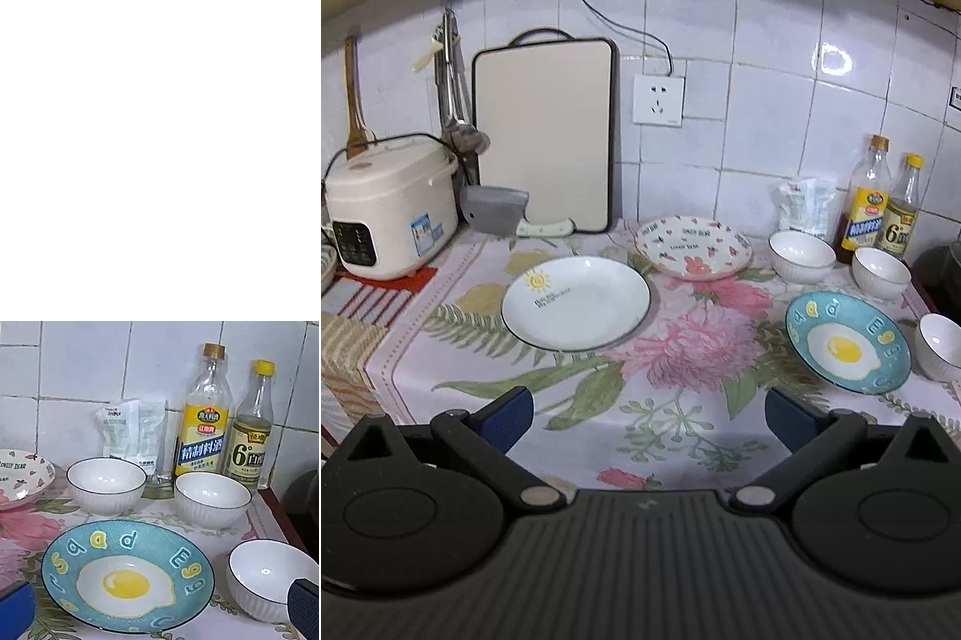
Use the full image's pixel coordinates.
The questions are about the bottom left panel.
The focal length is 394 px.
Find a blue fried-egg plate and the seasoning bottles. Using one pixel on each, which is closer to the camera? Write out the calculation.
Blue fried-egg plate: pixel (128, 577), depth ≈ 47.0 cm
Seasoning bottles: pixel (203, 426), depth ≈ 63.7 cm
Compare the depths: 47.0 < 63.7
Closer: blue fried-egg plate
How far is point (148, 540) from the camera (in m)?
0.519
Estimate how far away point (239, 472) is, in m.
0.681
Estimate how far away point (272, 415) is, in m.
0.652
